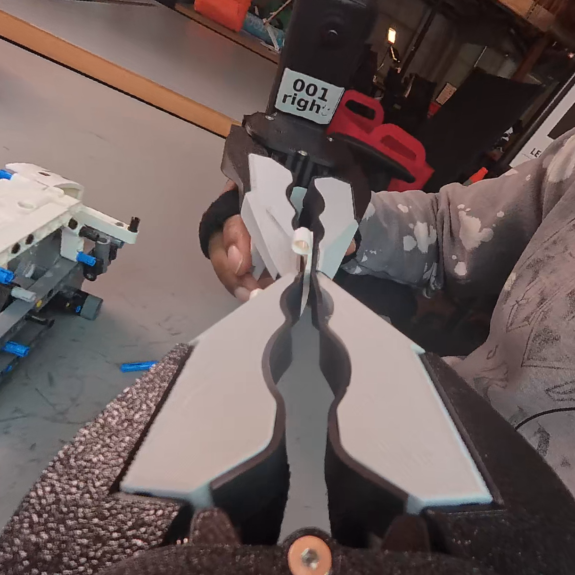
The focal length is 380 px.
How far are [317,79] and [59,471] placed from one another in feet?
0.811

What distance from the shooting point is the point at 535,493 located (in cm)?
5.9

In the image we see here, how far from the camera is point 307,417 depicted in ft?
0.831

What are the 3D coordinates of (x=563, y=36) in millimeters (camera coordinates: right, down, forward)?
(3609, -3215, 5001)

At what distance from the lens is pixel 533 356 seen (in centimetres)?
24.6

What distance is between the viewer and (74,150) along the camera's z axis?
421 millimetres

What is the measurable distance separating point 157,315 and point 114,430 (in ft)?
0.693

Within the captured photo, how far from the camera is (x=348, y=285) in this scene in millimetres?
391

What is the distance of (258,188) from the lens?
0.653ft

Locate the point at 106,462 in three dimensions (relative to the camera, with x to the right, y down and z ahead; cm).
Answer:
(-3.2, 3.2, 6.8)

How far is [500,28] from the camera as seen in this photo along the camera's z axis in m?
5.120

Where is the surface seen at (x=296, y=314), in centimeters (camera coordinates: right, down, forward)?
(0.3, 1.0, 12.7)

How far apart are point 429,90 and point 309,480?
5.044m

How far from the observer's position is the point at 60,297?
8.91 inches

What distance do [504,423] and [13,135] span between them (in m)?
0.478

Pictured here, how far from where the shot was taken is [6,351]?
0.191 m

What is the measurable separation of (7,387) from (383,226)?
33.3cm
